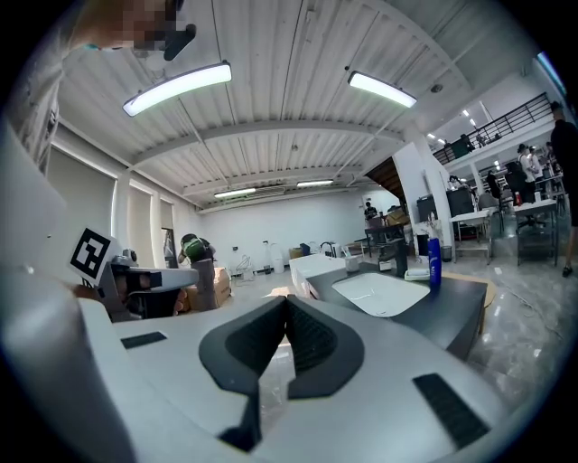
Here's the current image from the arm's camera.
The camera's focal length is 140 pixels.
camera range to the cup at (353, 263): 80 cm
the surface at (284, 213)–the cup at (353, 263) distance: 423 cm
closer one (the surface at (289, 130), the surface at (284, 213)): the surface at (289, 130)
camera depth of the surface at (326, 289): 64 cm
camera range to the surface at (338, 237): 504 cm
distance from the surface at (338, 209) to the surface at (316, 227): 116 cm
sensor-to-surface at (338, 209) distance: 511 cm
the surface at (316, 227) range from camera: 496 cm
